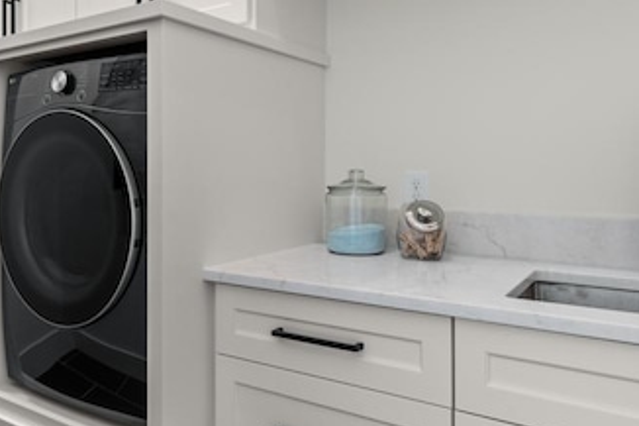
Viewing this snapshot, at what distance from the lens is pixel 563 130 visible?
1.74 meters

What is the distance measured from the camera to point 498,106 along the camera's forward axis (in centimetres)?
182

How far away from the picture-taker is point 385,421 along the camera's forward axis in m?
1.30

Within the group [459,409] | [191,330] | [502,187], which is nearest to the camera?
[459,409]

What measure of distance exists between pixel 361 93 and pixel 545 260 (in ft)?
2.36

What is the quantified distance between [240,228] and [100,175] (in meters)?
0.39

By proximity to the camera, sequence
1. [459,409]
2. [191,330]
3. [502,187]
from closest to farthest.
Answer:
[459,409] < [191,330] < [502,187]

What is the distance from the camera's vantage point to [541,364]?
1163mm

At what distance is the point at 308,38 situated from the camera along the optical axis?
192 cm

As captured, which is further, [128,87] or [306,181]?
[306,181]

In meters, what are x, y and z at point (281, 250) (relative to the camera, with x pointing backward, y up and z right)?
(-1.78, -0.10, -0.12)

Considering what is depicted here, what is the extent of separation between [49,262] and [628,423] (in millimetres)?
1264

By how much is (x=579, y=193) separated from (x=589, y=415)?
2.47 ft

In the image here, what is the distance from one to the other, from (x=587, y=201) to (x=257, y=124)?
88 cm

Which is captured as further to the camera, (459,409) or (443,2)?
(443,2)

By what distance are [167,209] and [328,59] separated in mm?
906

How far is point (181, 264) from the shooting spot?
55.3 inches

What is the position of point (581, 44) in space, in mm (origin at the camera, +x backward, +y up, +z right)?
(-1701, 451, 682)

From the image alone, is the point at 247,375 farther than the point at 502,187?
No

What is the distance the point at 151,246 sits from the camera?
4.41 feet

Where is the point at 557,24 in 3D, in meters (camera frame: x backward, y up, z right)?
(-1.72, 0.51, 0.63)

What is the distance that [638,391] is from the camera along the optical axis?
1.10 metres

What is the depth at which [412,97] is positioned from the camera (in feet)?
6.33
